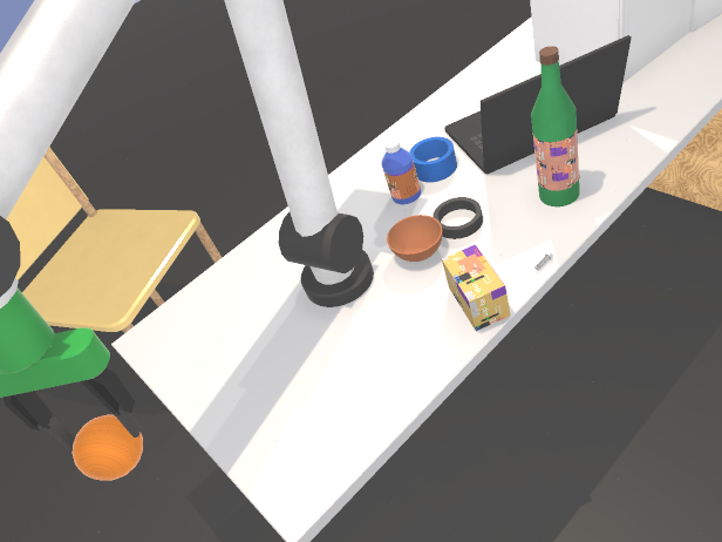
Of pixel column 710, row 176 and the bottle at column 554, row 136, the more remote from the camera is pixel column 710, row 176.
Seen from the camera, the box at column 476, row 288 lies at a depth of 100.8 centimetres.
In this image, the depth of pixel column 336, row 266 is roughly 110.0 centimetres.
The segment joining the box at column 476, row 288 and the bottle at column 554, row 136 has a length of 31.0 centimetres.
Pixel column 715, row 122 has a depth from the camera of 173.7 centimetres.
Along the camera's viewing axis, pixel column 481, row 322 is 103.3 centimetres out.
